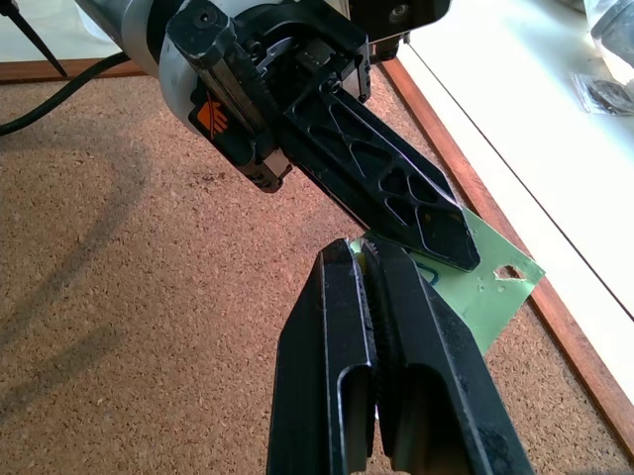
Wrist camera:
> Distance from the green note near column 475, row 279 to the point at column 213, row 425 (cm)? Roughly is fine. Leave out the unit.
12
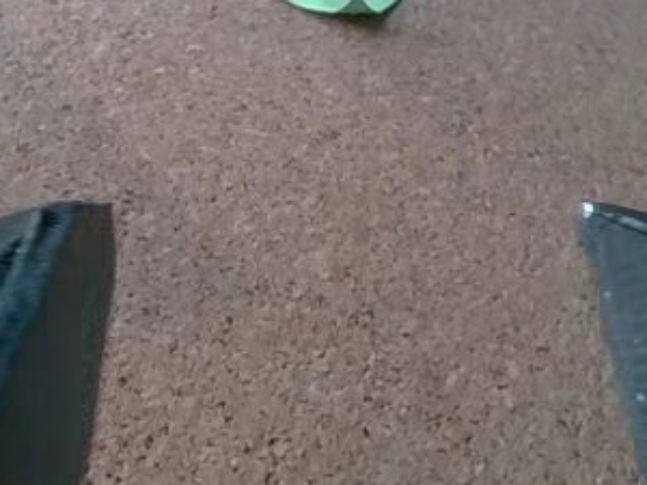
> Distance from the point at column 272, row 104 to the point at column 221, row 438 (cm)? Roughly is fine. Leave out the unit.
9
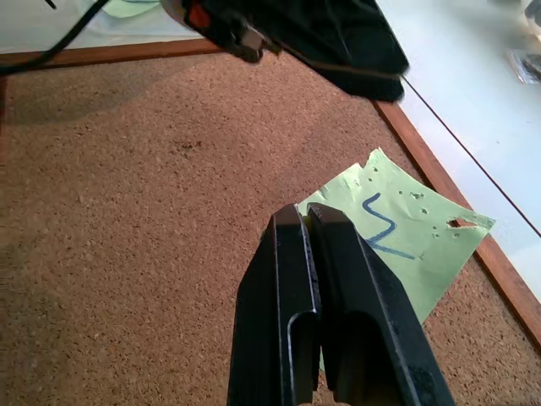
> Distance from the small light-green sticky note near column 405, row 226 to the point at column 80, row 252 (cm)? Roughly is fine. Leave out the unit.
18
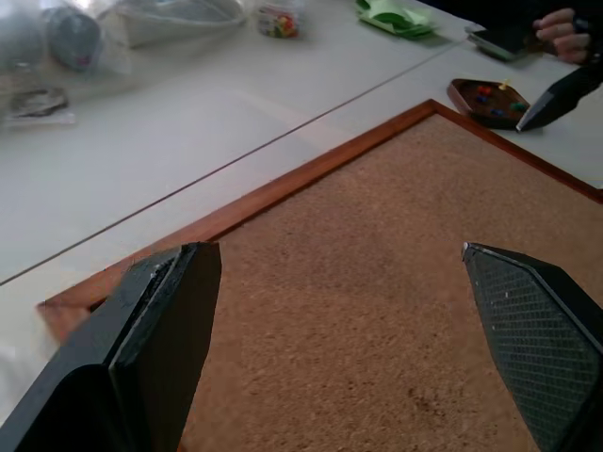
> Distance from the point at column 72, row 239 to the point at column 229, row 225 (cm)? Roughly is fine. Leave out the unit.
9
